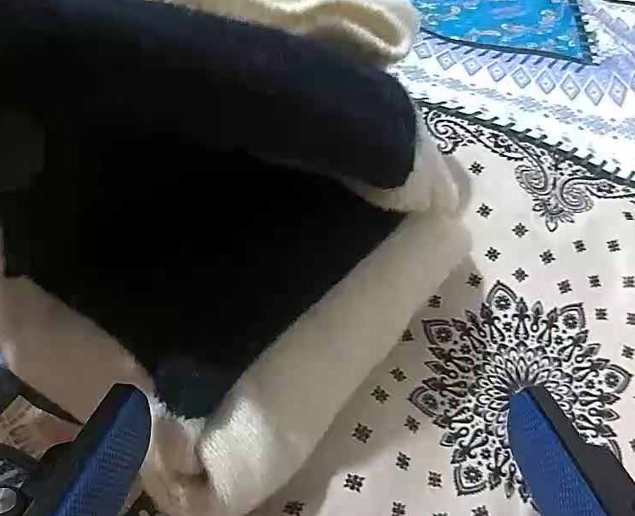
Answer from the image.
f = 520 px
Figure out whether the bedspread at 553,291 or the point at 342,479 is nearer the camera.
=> point at 342,479
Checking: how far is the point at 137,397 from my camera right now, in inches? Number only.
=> 4.2
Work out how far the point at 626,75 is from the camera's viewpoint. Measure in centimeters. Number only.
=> 29.1
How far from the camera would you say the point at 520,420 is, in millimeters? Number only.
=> 107
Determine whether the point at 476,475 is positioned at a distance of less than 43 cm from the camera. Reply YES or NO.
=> YES
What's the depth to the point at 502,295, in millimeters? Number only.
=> 233
